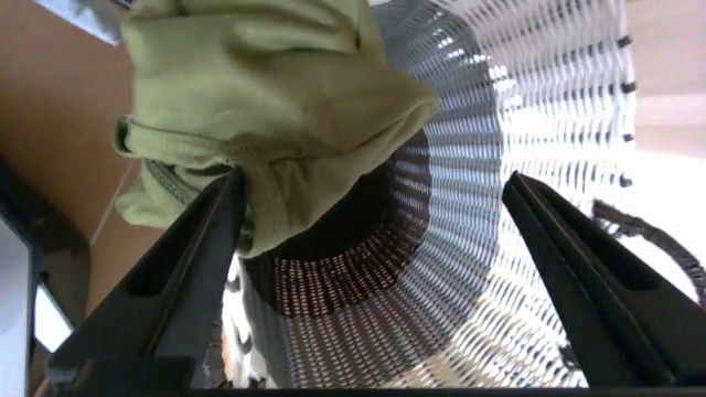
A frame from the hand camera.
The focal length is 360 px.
> Which lies at the greater depth: the point at <569, 154> or the point at <24, 174>?
the point at <24, 174>
> Which one is deeper in the image, the point at <556, 333> or the point at <360, 357>?
the point at <360, 357>
> What's the range from the camera to the point at <32, 335>?
14.4 in
> Camera-to-point at <566, 70> range?
11.2 in
> Could you estimate how far the point at <408, 340> is from the camera?
19.3 in
> how far the point at <556, 333> from the point at <32, 335>
21.1 in
